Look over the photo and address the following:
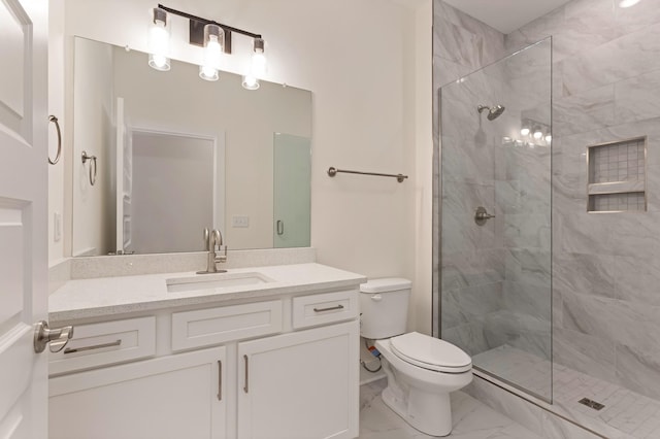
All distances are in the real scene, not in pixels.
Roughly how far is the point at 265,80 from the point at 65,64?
2.94ft

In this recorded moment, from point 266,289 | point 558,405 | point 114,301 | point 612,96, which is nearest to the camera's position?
point 114,301

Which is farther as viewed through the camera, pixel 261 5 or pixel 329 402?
pixel 261 5

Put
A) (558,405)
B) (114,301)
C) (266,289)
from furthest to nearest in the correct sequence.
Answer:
(558,405)
(266,289)
(114,301)

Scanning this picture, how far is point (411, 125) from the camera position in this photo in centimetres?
239

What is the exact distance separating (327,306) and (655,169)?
2107mm

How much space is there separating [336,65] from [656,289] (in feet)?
7.69

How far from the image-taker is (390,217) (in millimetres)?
2316

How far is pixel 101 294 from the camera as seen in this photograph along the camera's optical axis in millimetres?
1146

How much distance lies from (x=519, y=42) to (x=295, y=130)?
2075 millimetres

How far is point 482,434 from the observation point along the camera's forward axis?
5.58 feet

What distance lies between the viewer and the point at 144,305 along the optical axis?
105 cm

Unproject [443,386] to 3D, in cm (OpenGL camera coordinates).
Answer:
(56, -82, -159)

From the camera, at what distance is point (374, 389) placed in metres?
2.13

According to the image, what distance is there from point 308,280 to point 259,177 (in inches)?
28.0

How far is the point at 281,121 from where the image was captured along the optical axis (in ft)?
6.19

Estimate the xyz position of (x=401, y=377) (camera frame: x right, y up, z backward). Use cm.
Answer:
(40, -89, -183)

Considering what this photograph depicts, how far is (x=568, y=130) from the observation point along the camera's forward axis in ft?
7.60

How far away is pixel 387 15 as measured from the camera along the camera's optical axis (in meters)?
2.29

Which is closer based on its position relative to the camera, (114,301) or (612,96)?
(114,301)

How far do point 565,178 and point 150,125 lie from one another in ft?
8.79

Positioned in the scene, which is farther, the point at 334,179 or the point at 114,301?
the point at 334,179

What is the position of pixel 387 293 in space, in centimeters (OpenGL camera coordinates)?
(35, -45, -200)
